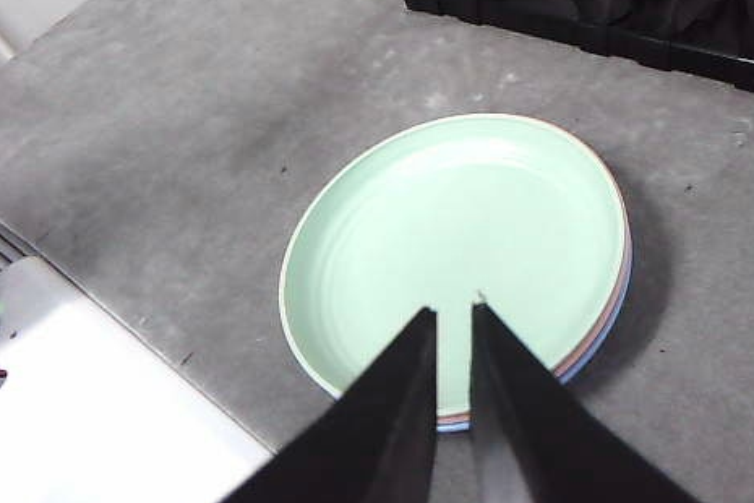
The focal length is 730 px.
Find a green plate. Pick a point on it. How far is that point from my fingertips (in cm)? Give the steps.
Where the fingertips would meet: at (456, 330), depth: about 12.3 cm
Green plate: at (467, 210), depth: about 46.5 cm
Ahead = object depth - fingertip depth = 46.5 - 12.3 = 34.2 cm
Right of the fingertips: about 1.0 cm
Down from the fingertips: about 0.5 cm
Straight-line distance = sqrt(ahead^2 + right^2 + down^2) = sqrt(34.2^2 + 1.0^2 + 0.5^2) = 34.2 cm
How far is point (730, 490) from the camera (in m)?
0.322
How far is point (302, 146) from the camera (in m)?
0.577
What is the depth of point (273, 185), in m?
0.556
